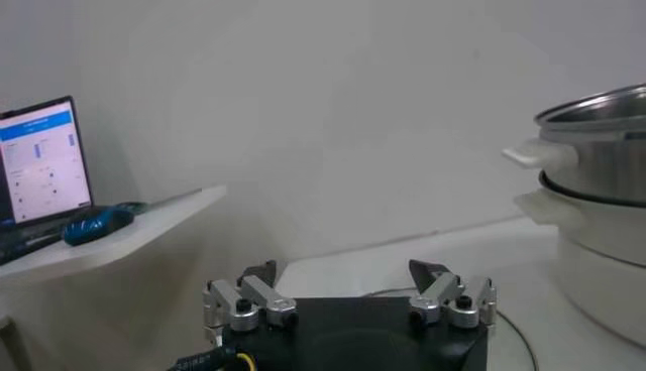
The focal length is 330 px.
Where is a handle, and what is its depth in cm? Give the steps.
Pixel: (539, 153)
Opposite edges: (505, 149), (578, 160)
Size in the image = √((578 − 505)² + (160 − 149)²) = 74 px
True size ≈ 7.7 cm
Depth = focal length × true size ÷ size in the image = 330 × 7.7 ÷ 74 = 34.3 cm
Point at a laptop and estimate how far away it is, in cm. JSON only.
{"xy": [45, 193], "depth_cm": 69.4}
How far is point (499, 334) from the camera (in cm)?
36.9
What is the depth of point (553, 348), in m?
0.332
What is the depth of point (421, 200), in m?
0.677
